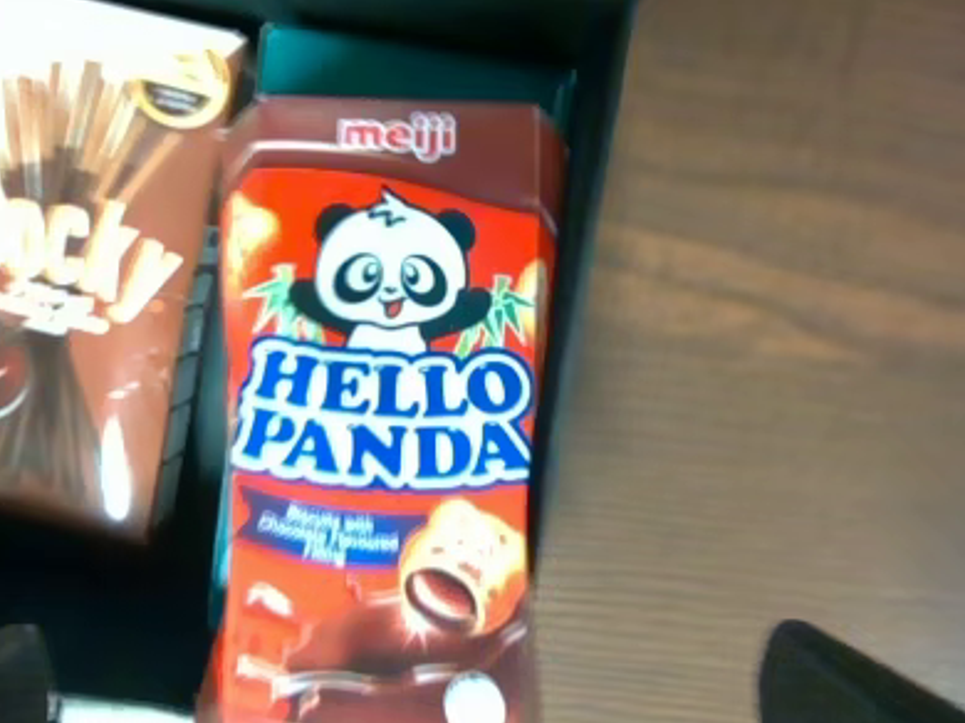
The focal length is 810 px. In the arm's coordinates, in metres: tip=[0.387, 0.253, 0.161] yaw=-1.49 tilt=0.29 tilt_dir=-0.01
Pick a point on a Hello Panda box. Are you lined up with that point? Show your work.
Hello Panda box: at (389, 422)
Where the gripper would land: (384, 493)
Error right in the image ≈ 0.001 m
Error up in the image ≈ 0.017 m
Image right, in the arm's axes = (cos(yaw), sin(yaw)) = (cos(-1.49), sin(-1.49)) = (0.081, -0.997)
Image up, in the arm's axes = (-sin(yaw), cos(yaw)) = (0.997, 0.081)
Move = error right × image right + error up × image up = 0.001 × (0.081, -0.997) + 0.017 × (0.997, 0.081) = (0.017, 0.000) m
Target = tip + move = (0.387, 0.253) + (0.017, 0.000) = (0.404, 0.253) m
Distance to move = √(0.017² + 0.000²) = 0.017 m
Lined up (within 0.02 m)? 0.017 < 0.02, so yes
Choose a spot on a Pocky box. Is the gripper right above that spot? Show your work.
Pocky box: at (55, 273)
Where the gripper would land: (384, 493)
Error right in the image ≈ -0.089 m
Error up in the image ≈ 0.049 m
Image right, in the arm's axes = (cos(yaw), sin(yaw)) = (cos(-1.49), sin(-1.49)) = (0.081, -0.997)
Image up, in the arm's axes = (-sin(yaw), cos(yaw)) = (0.997, 0.081)
Move = error right × image right + error up × image up = -0.089 × (0.081, -0.997) + 0.049 × (0.997, 0.081) = (0.042, 0.093) m
Target = tip + move = (0.387, 0.253) + (0.042, 0.093) = (0.429, 0.346) m
Distance to move = √(0.042² + 0.093²) = 0.102 m
Lined up (within 0.02 m)? 0.102 ≥ 0.02, so no
